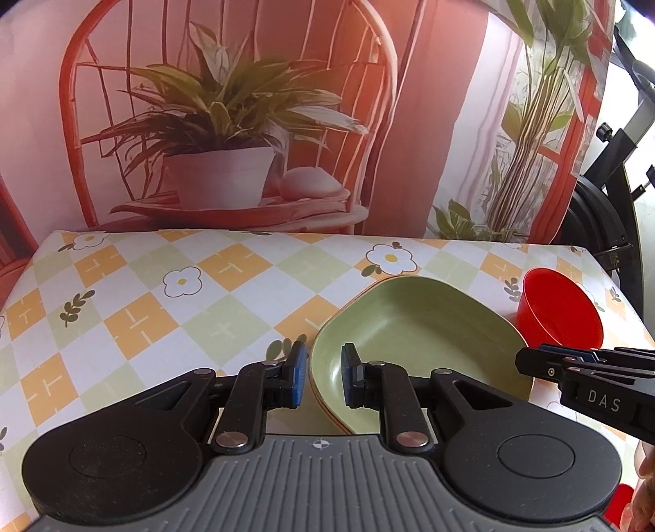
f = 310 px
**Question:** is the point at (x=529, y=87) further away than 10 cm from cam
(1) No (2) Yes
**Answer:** 2

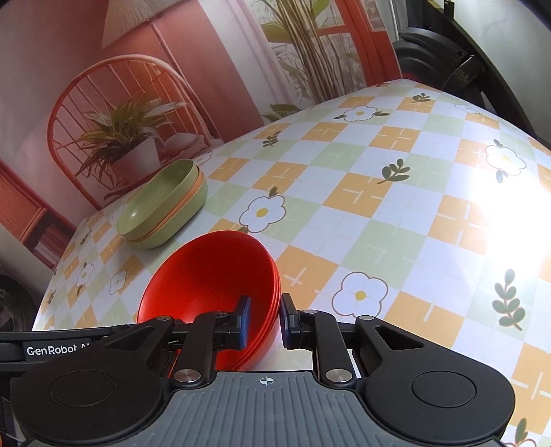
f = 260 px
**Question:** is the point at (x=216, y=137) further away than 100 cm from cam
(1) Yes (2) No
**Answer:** 2

